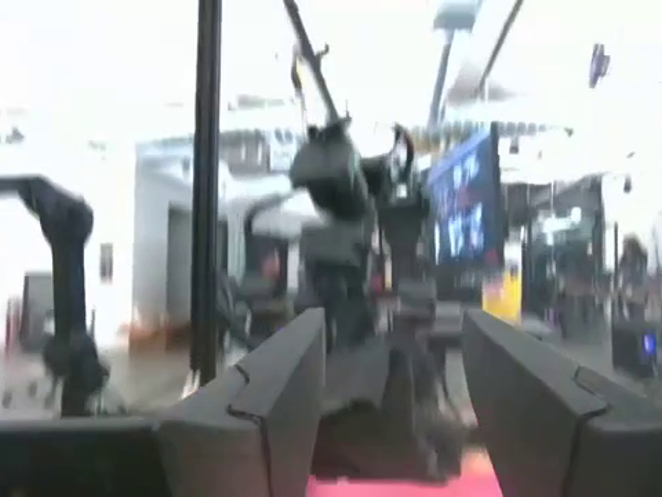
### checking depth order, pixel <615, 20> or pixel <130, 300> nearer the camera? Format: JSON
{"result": "pixel <615, 20>"}

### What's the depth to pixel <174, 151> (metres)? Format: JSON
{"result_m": 5.14}

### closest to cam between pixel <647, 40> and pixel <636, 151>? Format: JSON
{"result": "pixel <647, 40>"}

